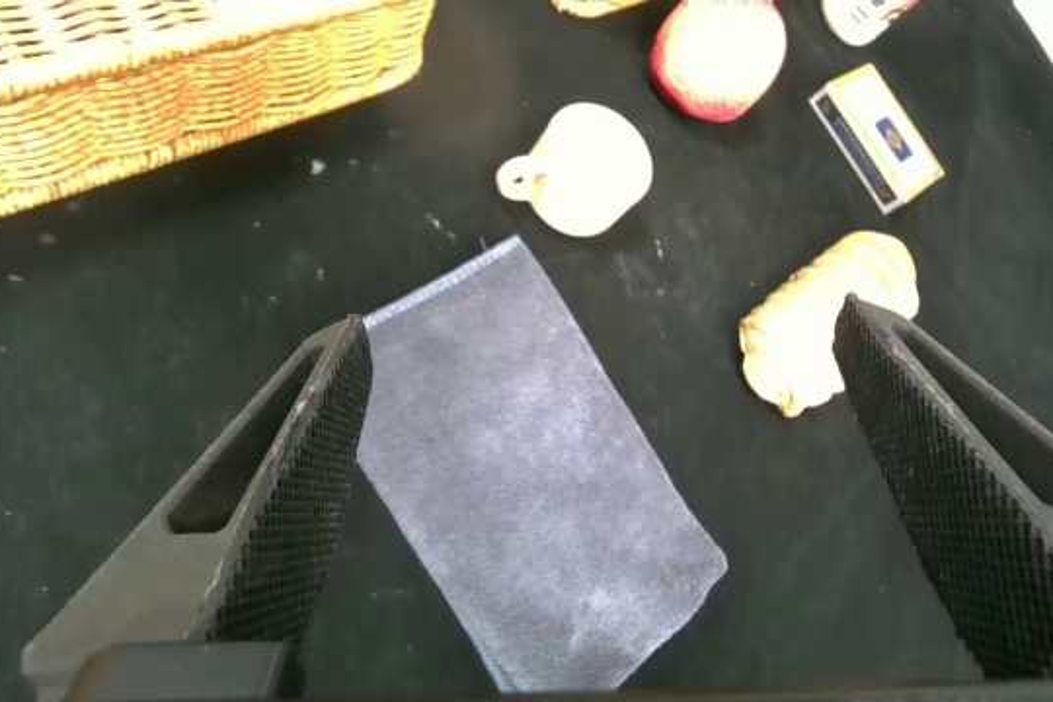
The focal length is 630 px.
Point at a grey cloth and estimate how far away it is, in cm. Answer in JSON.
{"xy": [574, 562], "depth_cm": 25.6}
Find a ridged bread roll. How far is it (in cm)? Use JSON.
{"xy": [864, 266], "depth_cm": 35.8}
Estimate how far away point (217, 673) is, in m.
0.06
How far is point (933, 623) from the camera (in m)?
0.34
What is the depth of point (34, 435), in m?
0.20
